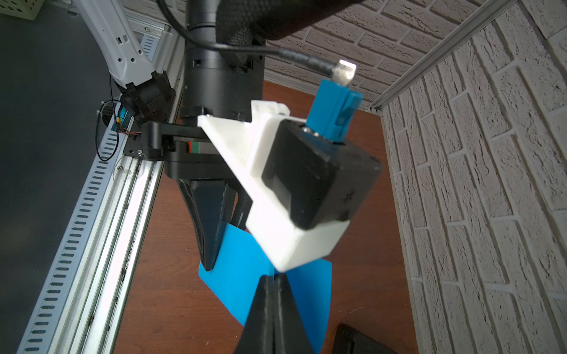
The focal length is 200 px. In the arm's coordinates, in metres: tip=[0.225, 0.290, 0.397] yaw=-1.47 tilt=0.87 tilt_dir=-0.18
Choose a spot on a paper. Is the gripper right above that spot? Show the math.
Paper: pixel (226, 276)
Where the gripper would land: (255, 277)
Error right in the image ≈ -0.016 m
Error up in the image ≈ -0.001 m
Image right, in the arm's axes = (cos(yaw), sin(yaw)) = (cos(-1.47), sin(-1.47)) = (0.101, -0.995)
Image up, in the arm's axes = (-sin(yaw), cos(yaw)) = (0.995, 0.101)
Move = error right × image right + error up × image up = -0.016 × (0.101, -0.995) + (-0.001) × (0.995, 0.101) = (-0.003, 0.016) m
New position = tip + move = (0.225, 0.290) + (-0.003, 0.016) = (0.222, 0.306) m
Distance to move = √((-0.003)² + 0.016²) = 0.016 m
Lined up (within 0.02 m)? 0.016 < 0.02, so yes
